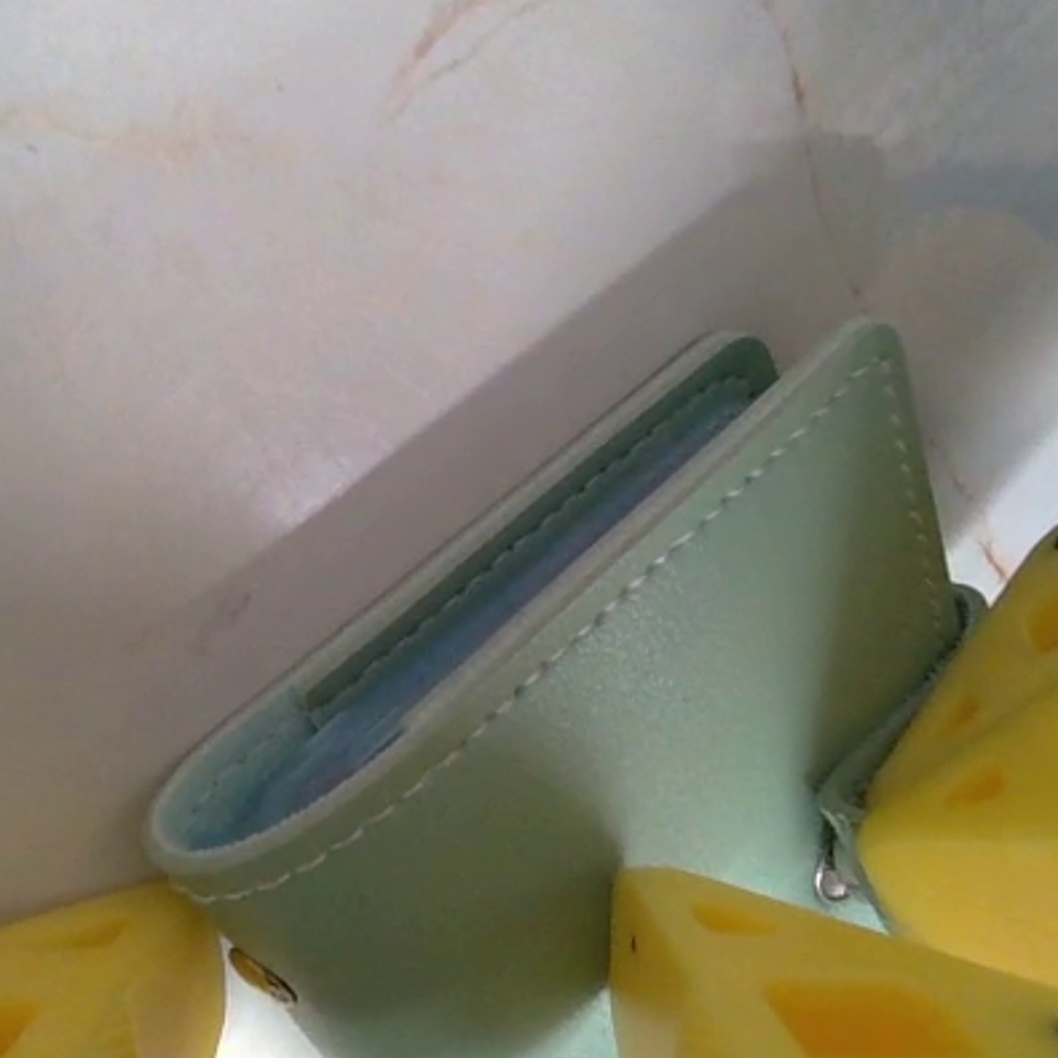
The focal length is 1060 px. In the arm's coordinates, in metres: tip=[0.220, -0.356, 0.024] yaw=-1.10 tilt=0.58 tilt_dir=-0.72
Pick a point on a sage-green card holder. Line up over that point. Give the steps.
Sage-green card holder: at (628, 676)
Spot straight below the gripper: (404, 920)
Gap right in the image ≈ 0.016 m
Gap up in the image ≈ 0.023 m
Image right, in the arm's axes = (cos(yaw), sin(yaw)) = (cos(-1.10), sin(-1.10)) = (0.454, -0.891)
Image up, in the arm's axes = (-sin(yaw), cos(yaw)) = (0.891, 0.454)
Move = gap right × image right + gap up × image up = 0.016 × (0.454, -0.891) + 0.023 × (0.891, 0.454) = (0.028, -0.004) m
Goal = tip + move = (0.220, -0.356) + (0.028, -0.004) = (0.248, -0.360) m
Distance to move = √(0.028² + (-0.004)²) = 0.028 m
Lined up to begin with (within 0.02 m)? 0.028 ≥ 0.02, so no
